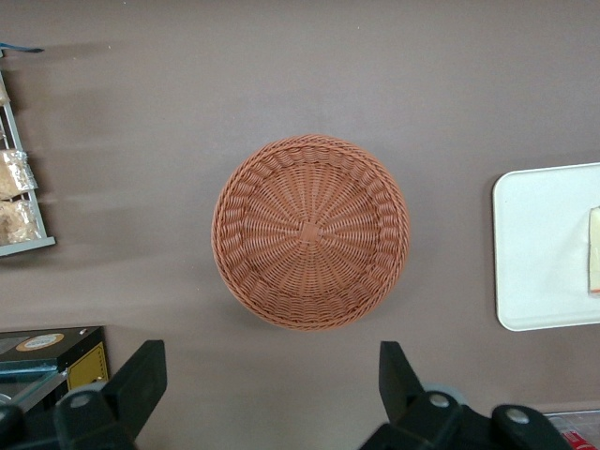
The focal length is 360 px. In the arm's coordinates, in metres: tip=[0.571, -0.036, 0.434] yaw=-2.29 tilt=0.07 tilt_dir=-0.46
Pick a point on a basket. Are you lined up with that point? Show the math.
Basket: at (311, 229)
Going straight down, the gripper lands at: (298, 237)
Offset right in the image ≈ 0.021 m
Offset up in the image ≈ 0.013 m
Image right, in the arm's axes = (cos(yaw), sin(yaw)) = (cos(-2.29), sin(-2.29)) = (-0.659, -0.752)
Image up, in the arm's axes = (-sin(yaw), cos(yaw)) = (0.752, -0.659)
Move = offset right × image right + offset up × image up = 0.021 × (-0.659, -0.752) + 0.013 × (0.752, -0.659) = (-0.004, -0.024) m
New position = tip + move = (0.571, -0.036) + (-0.004, -0.024) = (0.567, -0.060) m
Distance to move = √((-0.004)² + (-0.024)²) = 0.024 m
Lined up (within 0.02 m)? 0.024 ≥ 0.02, so no
